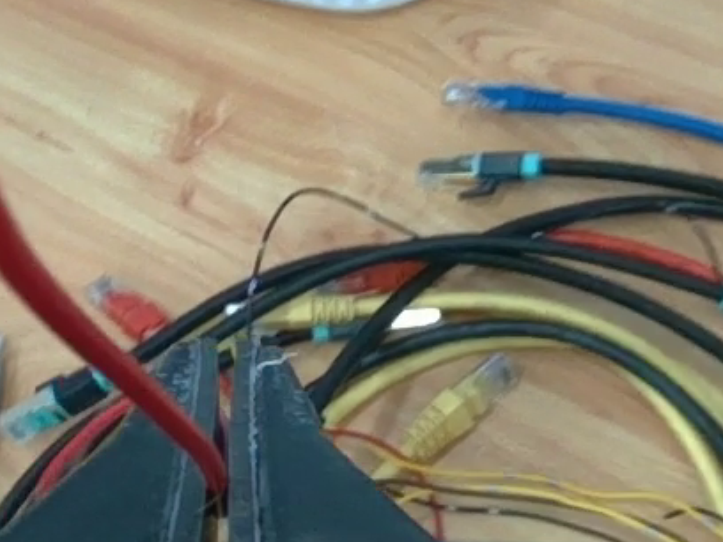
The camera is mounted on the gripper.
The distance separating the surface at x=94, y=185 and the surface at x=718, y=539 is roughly 26.0 cm.
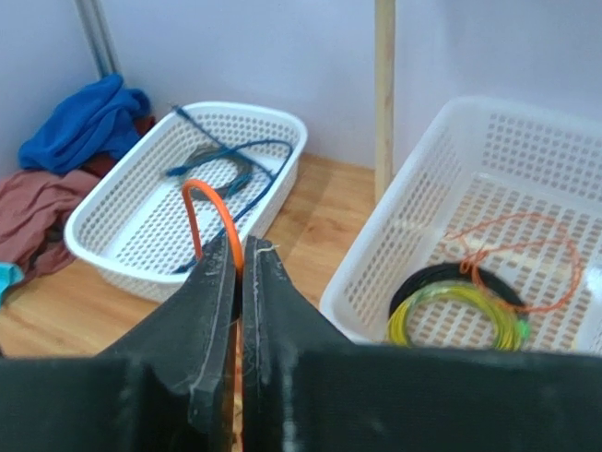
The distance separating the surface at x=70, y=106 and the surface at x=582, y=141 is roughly 72.7 cm.
